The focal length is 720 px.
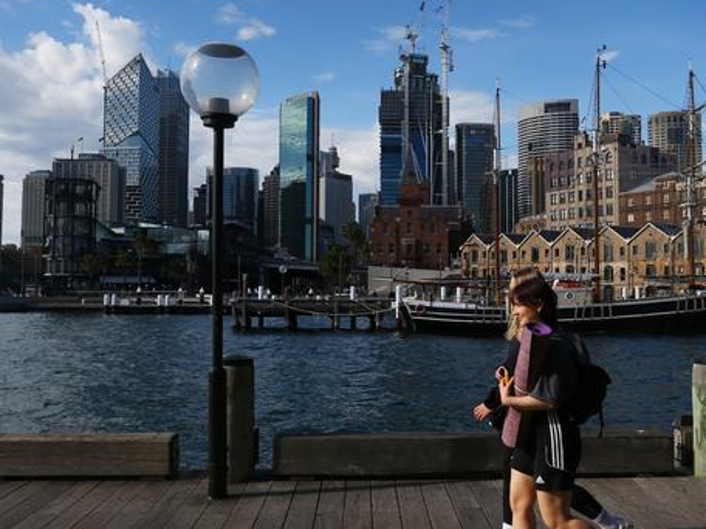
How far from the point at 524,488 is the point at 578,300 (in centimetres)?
5959

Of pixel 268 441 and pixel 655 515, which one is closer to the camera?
pixel 655 515

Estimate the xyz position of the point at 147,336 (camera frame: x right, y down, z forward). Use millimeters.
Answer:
(-16371, 5756, 57799)

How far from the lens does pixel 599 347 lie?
154ft

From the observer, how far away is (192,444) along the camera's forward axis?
16.4 metres

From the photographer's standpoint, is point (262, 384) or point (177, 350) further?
point (177, 350)

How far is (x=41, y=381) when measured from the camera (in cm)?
3044

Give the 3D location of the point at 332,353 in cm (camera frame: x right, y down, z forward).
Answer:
(-128, 547, 4439)

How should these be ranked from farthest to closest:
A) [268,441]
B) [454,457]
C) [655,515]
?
[268,441], [454,457], [655,515]

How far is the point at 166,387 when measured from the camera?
27.8 metres

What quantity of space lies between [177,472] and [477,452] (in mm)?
2970

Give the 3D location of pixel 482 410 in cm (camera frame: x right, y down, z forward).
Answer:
(84, 95, 469)

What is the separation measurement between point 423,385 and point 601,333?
1423 inches

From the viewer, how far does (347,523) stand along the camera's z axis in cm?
583

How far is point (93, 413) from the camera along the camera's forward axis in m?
22.1

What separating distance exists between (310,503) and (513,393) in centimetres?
270

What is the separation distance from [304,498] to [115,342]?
4814cm

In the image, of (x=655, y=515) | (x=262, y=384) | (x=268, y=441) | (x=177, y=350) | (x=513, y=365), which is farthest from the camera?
(x=177, y=350)

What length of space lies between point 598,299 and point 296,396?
4644cm

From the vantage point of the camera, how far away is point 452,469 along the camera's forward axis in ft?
23.0

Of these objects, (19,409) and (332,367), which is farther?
(332,367)

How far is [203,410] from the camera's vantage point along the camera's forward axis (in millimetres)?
21769

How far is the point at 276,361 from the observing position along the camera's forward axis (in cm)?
3925
